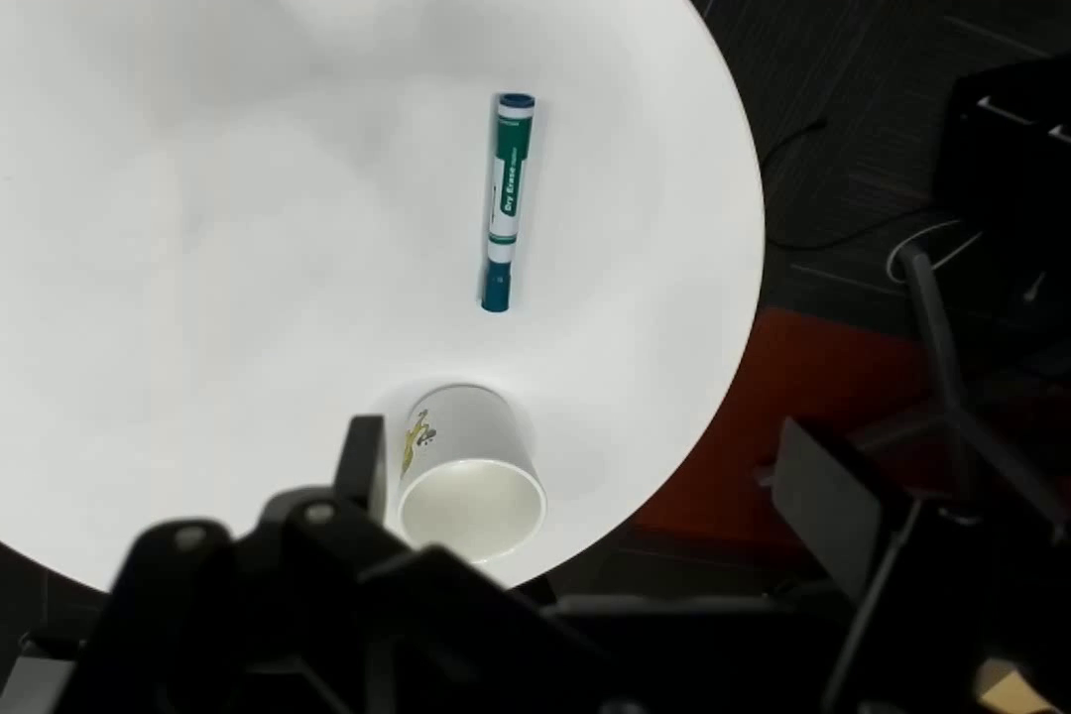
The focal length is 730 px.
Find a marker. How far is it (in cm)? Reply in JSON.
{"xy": [513, 130], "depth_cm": 38.4}
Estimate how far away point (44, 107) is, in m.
0.382
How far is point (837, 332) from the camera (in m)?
1.537
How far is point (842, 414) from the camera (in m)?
1.677
